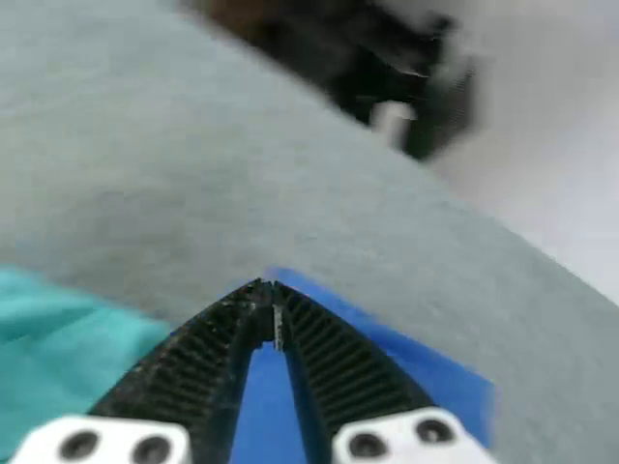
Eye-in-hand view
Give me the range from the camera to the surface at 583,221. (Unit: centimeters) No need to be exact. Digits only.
63
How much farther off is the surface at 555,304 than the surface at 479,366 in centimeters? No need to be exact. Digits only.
6
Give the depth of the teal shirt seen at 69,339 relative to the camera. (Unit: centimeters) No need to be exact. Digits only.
27
